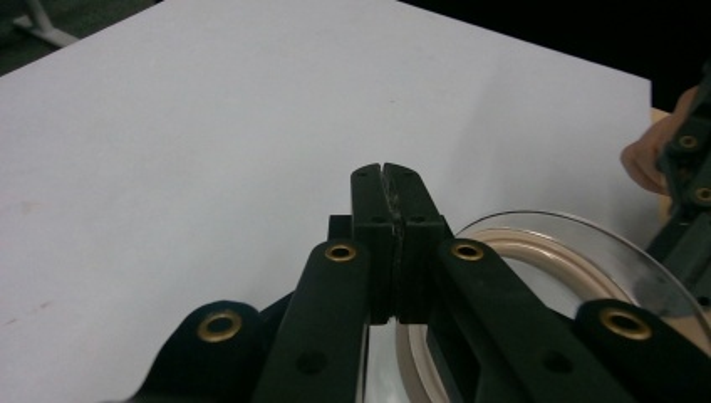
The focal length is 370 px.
### distance the surface at (651, 187) and the surface at (51, 123)
Estimated: 39.8 centimetres.

### Hey, which is nearer the camera, the surface at (562, 103) or the surface at (651, 187)?
The surface at (651, 187), it seems.

### Looking from the camera, how much further away is the surface at (272, 81) than the surface at (420, 286)?
It's 23.7 centimetres deeper.

### Give me the direct distance from the surface at (272, 81) to the surface at (420, 286).
~28.3 centimetres

